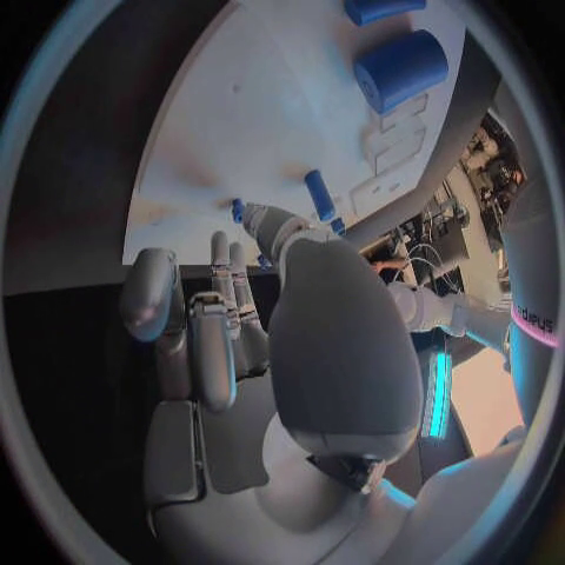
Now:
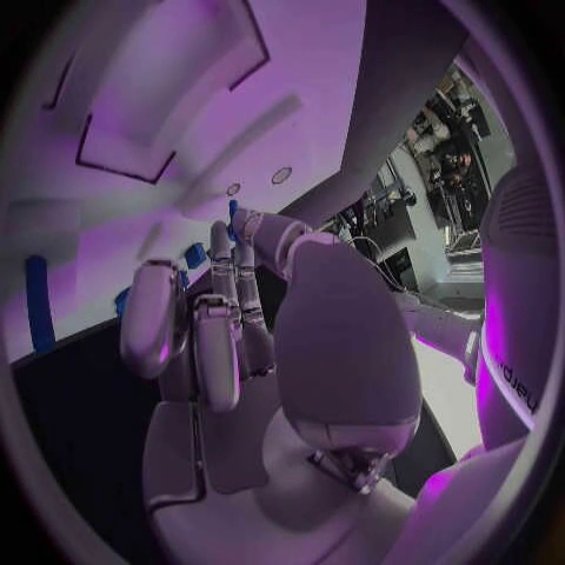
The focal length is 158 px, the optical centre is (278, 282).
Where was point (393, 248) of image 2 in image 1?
[448, 266]
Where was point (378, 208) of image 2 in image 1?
[433, 225]
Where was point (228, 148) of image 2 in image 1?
[385, 170]
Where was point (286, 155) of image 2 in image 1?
[398, 177]
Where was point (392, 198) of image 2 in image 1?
[446, 215]
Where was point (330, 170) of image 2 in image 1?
[410, 187]
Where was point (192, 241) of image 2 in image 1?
[339, 215]
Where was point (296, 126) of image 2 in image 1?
[407, 165]
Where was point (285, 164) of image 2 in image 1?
[396, 181]
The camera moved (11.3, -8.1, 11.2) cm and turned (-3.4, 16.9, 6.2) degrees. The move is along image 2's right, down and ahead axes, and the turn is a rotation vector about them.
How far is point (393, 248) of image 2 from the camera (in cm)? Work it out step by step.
Match in image 1: (448, 266)
Lens distortion: too large to triangulate
Depth ≈ 122.9 cm
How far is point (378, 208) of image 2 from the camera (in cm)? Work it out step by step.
Match in image 1: (433, 225)
Lens distortion: too large to triangulate
Depth ≈ 123.5 cm
